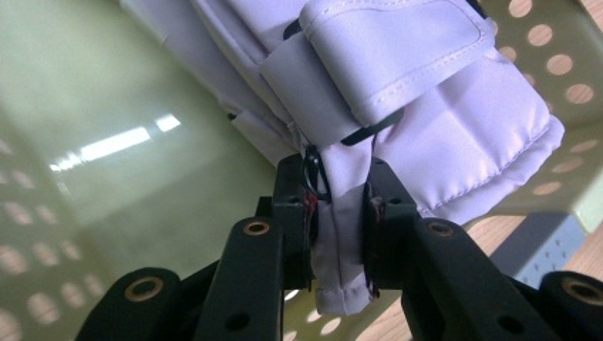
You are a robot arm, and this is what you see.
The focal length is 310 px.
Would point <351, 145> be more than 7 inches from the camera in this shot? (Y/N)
N
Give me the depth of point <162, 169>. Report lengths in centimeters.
14.5 centimeters
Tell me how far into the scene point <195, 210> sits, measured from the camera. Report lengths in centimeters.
14.7 centimeters
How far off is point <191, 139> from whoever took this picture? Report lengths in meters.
0.152 meters
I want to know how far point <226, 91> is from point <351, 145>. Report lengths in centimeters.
5.5 centimeters
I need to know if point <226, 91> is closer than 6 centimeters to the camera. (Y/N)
N
